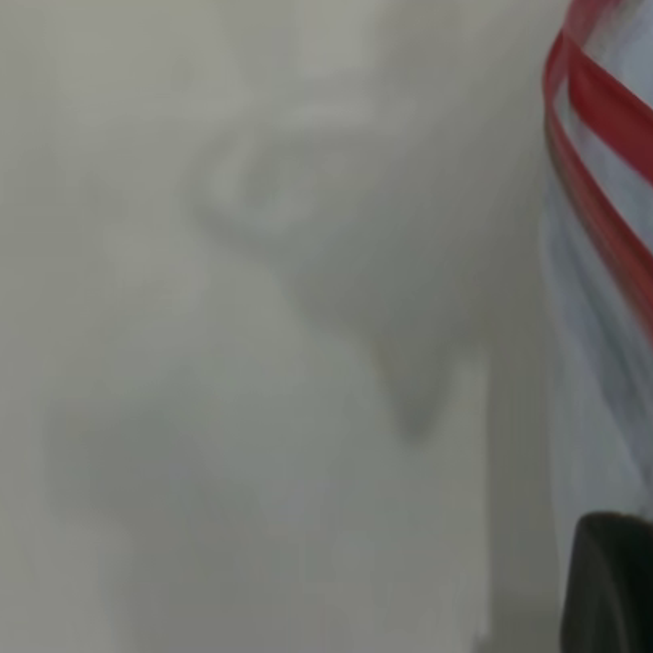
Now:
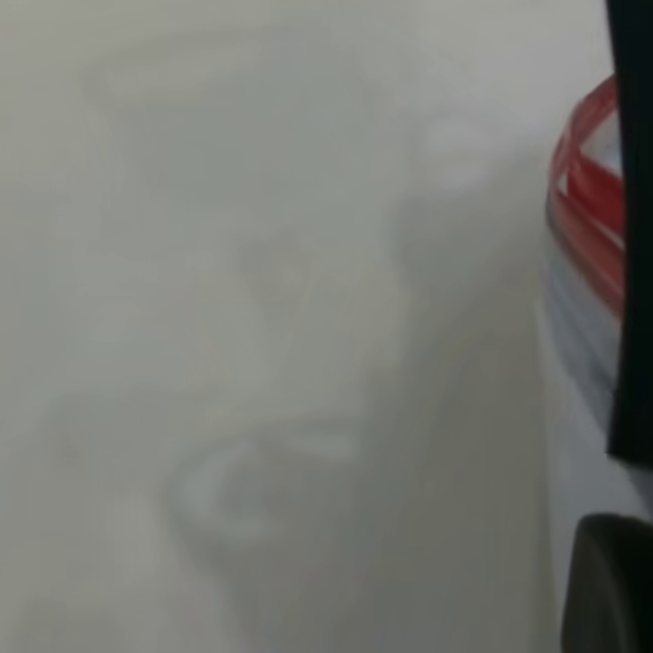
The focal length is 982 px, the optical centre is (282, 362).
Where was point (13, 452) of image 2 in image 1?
[2, 213]
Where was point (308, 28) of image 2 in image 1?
out of view
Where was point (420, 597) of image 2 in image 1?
[428, 269]
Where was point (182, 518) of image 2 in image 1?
[181, 243]
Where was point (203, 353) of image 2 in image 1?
[167, 70]
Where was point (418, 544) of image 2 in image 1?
[419, 219]
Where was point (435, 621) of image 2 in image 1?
[445, 289]
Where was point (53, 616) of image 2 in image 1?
[79, 358]
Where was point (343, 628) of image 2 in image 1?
[356, 314]
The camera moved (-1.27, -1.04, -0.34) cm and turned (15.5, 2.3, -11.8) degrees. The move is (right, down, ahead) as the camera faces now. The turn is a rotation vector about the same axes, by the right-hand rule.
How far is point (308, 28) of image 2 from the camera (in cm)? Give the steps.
Same point in image 1: out of view, so can't triangulate
Estimated depth: about 46.8 cm
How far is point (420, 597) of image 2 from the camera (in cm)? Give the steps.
Same point in image 1: (428, 269)
Lens distortion: small
Without the rotation = (428, 269) rotated by (-15.5, -2.3, 11.8) degrees = (378, 563)
Shift in x = 378 - 420 = -42 px
Pixels from centre = 378 - 282 = 96 px
Depth = (focal length * move right - pixels from centre * move ahead) / shift = (982 * (-1.27) - 96 * (-0.34)) / (-42) = (-1247.14 - (-32.64)) / (-42) = -1214.5 / (-42) = 28.9 cm
